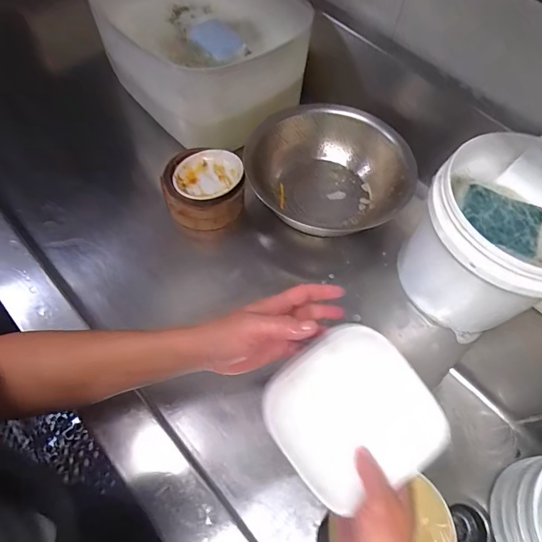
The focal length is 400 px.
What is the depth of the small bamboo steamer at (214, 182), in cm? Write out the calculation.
Endpoints: (161, 188), (244, 188)
True size ≈ 13.9 cm
Apparent size = 244 − 161 = 83 px
Distance = focal length × true size ÷ apparent size = 400 × 13.9 ÷ 83 = 67.0 cm
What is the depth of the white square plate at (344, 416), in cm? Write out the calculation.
Endpoints: (300, 351), (402, 484)
True size ≈ 16.9 cm
Apparent size = √((402 − 300)² + (484 − 351)²) = 168 px
Distance = focal length × true size ÷ apparent size = 400 × 16.9 ÷ 168 = 40.2 cm
